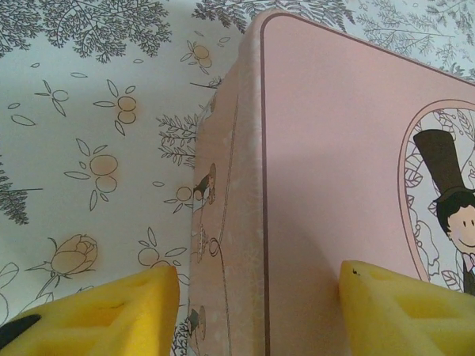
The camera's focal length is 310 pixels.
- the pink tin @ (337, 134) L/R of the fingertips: Right.
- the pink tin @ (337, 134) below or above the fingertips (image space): Above.
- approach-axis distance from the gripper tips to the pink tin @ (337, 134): 3.7cm.
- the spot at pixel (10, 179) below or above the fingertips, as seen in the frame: Above.
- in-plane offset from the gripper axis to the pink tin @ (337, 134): 2.9cm right, 3.3cm up.
